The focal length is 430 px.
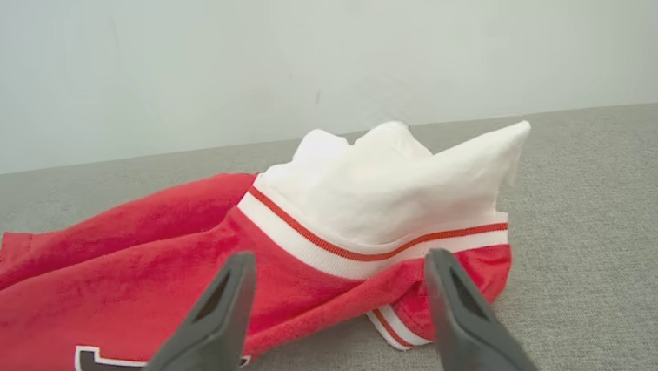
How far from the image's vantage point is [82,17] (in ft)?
2.098

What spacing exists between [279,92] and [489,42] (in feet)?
0.957

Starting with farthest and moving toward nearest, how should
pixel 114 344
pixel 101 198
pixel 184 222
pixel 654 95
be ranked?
pixel 654 95 → pixel 101 198 → pixel 184 222 → pixel 114 344

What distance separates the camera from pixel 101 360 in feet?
0.583

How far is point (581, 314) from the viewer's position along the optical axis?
0.638ft

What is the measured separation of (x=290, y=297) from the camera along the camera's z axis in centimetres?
18.8

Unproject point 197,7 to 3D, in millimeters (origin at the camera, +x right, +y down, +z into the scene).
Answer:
(-171, -231, 610)

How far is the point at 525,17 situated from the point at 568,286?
445 millimetres

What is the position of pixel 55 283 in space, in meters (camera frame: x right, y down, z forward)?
(-0.127, 0.045, 0.198)

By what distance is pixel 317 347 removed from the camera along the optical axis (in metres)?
0.206

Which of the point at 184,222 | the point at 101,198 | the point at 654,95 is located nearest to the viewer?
the point at 184,222

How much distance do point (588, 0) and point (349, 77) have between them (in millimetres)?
309

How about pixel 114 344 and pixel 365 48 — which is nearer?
pixel 114 344

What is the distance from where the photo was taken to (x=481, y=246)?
19.8cm

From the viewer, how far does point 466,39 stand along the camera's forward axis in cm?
57.1

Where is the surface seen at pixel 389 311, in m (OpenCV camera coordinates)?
(0.029, 0.060, 0.198)

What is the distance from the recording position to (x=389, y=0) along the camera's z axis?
0.568 metres

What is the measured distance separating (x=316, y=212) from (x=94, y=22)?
1.949 feet

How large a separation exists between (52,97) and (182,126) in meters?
0.207

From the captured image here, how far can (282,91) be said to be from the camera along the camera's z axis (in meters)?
0.638

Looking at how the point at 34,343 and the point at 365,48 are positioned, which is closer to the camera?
the point at 34,343

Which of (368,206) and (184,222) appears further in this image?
(184,222)

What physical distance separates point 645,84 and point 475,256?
52.6 centimetres
